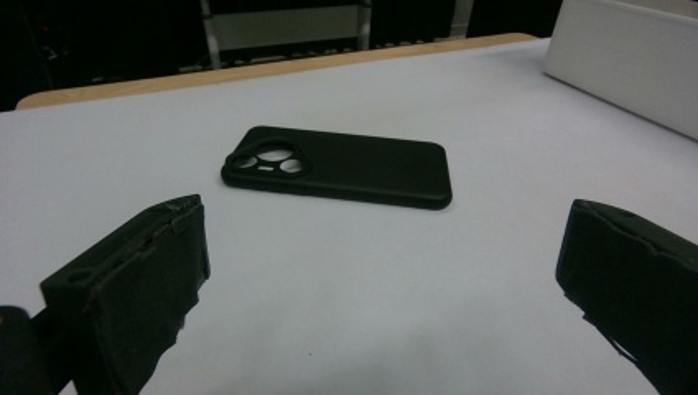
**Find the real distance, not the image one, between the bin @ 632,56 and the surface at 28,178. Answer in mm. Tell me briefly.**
I'd say 543 millimetres.

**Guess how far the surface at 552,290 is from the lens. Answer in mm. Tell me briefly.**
It's about 197 millimetres away.

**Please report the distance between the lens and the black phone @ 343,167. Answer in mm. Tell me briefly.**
It's roughly 262 millimetres from the lens.

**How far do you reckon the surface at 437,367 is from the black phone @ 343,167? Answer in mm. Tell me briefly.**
148 millimetres or so.

